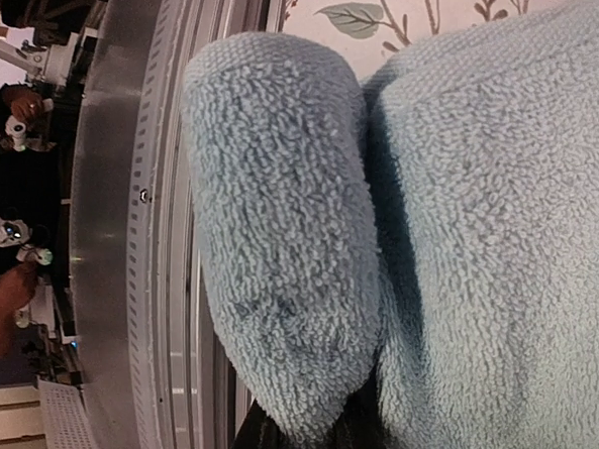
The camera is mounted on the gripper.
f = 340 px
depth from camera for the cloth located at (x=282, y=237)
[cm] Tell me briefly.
The depth of the cloth located at (x=282, y=237) is 7 centimetres.

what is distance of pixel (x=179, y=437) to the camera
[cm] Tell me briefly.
The distance from the camera to pixel (x=179, y=437) is 21 centimetres.

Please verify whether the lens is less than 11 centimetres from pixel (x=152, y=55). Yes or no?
no

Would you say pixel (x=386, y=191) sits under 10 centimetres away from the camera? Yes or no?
yes

